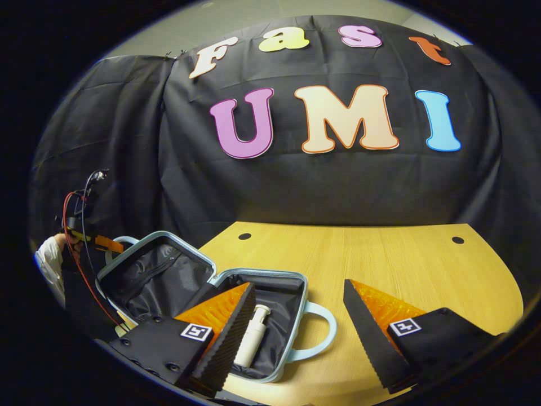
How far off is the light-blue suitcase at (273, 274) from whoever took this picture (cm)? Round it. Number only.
40
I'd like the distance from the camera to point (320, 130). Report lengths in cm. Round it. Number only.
59
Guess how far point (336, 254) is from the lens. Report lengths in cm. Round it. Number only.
54
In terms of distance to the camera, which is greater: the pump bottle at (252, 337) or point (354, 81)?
point (354, 81)
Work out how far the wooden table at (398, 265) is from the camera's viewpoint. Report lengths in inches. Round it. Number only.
16
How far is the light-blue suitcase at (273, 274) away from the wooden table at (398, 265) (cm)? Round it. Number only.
37
